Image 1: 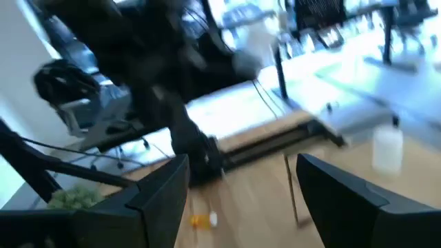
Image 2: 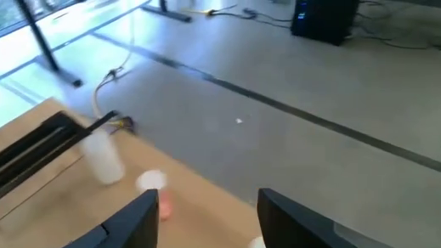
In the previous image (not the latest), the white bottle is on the right.
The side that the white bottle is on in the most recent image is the left.
